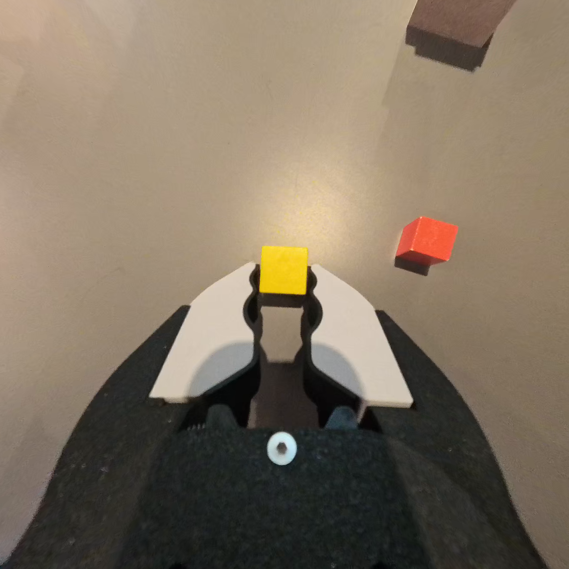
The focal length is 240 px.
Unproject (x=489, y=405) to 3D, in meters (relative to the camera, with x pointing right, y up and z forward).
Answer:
(0.121, -0.072, 0.141)

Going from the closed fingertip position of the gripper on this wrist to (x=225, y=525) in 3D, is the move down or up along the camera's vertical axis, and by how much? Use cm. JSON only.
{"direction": "down", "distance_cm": 5.0}

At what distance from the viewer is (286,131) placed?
0.16 m

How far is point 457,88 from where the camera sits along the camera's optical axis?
0.15 m

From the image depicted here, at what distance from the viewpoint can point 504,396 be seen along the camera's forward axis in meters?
0.14

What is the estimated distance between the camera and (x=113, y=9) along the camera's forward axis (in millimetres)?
168

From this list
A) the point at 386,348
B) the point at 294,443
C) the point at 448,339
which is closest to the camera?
the point at 294,443

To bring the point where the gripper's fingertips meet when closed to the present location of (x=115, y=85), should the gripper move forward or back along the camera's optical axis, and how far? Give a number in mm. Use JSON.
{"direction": "forward", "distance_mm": 21}

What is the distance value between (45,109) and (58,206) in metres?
0.07

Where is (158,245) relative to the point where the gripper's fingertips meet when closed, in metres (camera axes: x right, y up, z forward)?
(-0.081, 0.015, 0.012)

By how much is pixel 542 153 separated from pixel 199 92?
0.23m

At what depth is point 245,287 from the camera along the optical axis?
104 millimetres

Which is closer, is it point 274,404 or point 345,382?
point 345,382

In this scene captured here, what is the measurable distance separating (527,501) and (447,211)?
0.571 ft

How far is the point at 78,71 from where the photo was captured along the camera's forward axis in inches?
6.52

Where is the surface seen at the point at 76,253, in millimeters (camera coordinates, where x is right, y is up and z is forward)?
(-137, 21, 157)

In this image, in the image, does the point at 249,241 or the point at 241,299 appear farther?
the point at 249,241

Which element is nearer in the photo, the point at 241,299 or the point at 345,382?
the point at 345,382

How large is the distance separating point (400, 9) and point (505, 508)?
0.26 meters

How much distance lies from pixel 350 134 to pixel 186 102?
0.11 metres

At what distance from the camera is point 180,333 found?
0.264 feet

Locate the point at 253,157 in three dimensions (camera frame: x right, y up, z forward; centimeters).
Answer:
(-2.0, 8.4, 15.7)

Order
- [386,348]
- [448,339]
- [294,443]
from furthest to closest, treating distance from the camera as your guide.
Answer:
[448,339] > [386,348] > [294,443]

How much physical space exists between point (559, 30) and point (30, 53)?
1.171 feet

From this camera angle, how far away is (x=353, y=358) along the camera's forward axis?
0.07 meters

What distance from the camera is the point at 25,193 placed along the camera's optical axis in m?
0.16

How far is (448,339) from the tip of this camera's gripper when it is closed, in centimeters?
10.9
